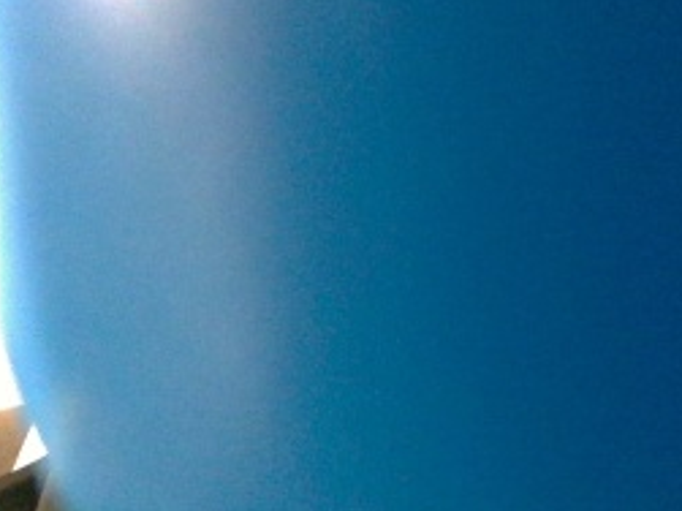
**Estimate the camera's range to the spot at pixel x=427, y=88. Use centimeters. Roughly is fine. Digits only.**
5

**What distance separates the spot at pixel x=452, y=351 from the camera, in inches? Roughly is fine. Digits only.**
2

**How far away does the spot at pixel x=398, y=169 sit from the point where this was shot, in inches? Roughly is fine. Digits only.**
2

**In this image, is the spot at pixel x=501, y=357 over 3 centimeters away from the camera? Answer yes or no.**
Yes

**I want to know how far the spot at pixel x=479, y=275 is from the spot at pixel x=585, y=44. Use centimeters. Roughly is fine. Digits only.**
2

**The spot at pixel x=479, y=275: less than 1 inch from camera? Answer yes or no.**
No

